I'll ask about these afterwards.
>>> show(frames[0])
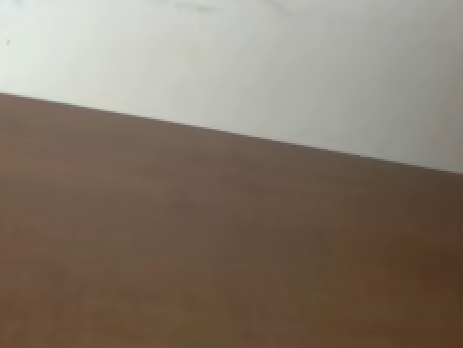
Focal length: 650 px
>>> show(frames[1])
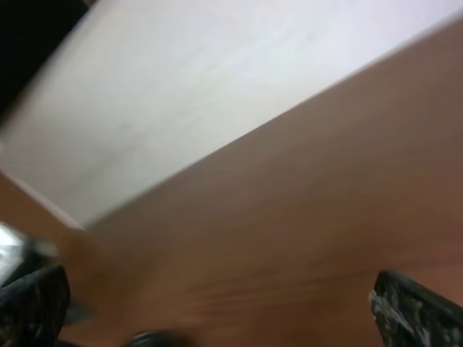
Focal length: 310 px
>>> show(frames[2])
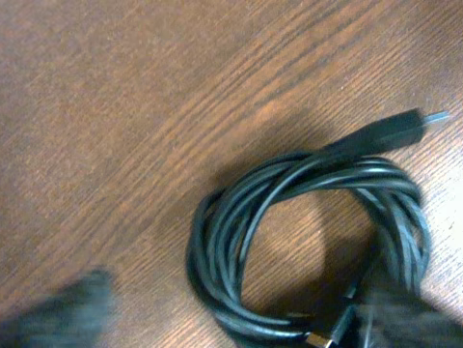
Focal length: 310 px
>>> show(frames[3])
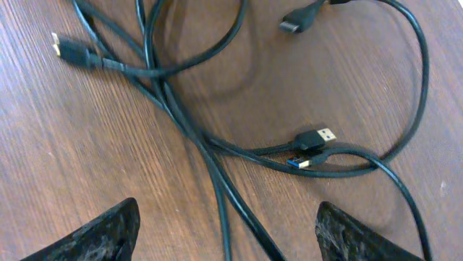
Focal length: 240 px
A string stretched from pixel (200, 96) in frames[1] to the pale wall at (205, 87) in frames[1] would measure 1.0 inches.
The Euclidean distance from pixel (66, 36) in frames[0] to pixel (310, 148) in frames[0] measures 10.3 inches.
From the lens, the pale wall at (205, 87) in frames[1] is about 25.2 inches away.
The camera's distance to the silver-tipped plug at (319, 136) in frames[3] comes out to 7.4 inches.
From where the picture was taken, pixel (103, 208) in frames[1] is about 38.8 inches away.
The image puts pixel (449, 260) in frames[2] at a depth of 6.4 inches.
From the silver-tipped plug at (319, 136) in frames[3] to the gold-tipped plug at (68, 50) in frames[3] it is 7.3 inches.
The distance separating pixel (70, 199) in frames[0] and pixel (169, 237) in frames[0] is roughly 3.1 inches.
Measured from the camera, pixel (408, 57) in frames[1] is 18.6 inches away.
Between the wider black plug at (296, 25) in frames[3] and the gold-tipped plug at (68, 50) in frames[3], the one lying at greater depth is the wider black plug.
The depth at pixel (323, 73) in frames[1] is 22.6 inches.
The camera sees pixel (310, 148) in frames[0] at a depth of 26.2 inches.
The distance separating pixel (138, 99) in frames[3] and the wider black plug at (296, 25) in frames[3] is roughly 5.8 inches.
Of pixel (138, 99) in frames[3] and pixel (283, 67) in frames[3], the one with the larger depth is pixel (283, 67) in frames[3].
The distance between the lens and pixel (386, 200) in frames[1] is 12.2 inches.
